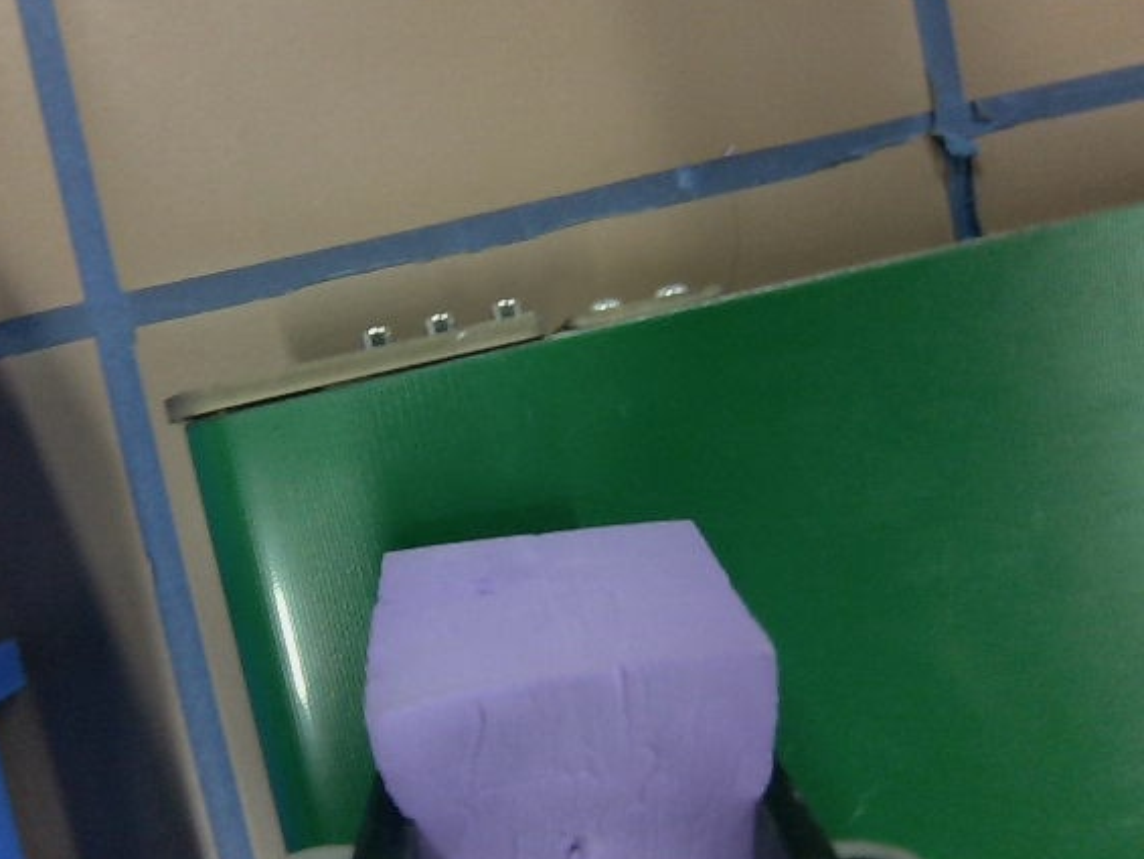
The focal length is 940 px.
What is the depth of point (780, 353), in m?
0.196
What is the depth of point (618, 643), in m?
0.140
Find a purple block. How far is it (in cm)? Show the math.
Location: (569, 687)
Edges: (371, 734), (772, 734)
Apparent size = 772 - 371 = 401 px
Physical size ≈ 5.8 cm
Depth = focal length * physical size / apparent size = 940 * 5.8 / 401 = 13.6 cm
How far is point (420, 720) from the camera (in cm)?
13.3
